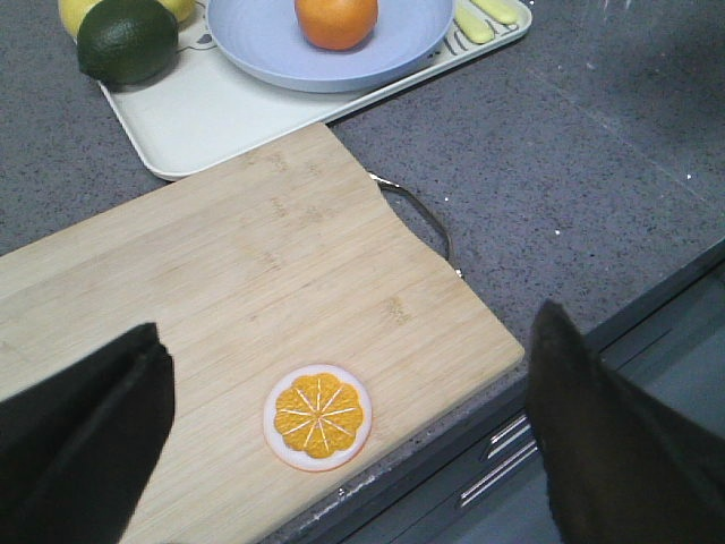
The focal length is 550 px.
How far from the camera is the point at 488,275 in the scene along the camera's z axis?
1.211ft

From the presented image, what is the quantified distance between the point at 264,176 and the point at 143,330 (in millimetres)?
315

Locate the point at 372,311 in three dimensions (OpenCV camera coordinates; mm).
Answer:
(5, 39, 338)

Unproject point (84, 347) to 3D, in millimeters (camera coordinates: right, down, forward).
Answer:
(-163, 59, 327)

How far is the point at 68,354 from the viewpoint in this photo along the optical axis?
1.066ft

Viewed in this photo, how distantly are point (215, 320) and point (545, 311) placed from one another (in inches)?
10.33

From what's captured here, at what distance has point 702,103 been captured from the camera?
463 millimetres

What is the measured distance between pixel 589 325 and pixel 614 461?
287mm

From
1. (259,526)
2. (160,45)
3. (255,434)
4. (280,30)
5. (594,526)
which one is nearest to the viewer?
(594,526)

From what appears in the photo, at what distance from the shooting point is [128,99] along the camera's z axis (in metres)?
0.478

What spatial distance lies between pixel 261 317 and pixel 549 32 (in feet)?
1.285

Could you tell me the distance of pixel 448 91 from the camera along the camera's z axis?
48.1 centimetres

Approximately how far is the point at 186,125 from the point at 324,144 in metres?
0.123

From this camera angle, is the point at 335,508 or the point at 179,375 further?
the point at 179,375

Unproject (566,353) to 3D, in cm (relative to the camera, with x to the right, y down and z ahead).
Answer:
(3.5, 1.8, 9.5)

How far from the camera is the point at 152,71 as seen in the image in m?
0.475

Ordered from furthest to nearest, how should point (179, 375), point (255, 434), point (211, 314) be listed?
point (211, 314) > point (179, 375) > point (255, 434)

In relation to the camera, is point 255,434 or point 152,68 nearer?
point 255,434

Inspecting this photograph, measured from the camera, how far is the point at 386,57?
50.6 cm

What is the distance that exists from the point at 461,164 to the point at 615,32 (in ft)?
0.762

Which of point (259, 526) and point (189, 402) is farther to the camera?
point (189, 402)

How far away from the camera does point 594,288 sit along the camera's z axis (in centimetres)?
36.1

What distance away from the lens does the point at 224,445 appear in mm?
293
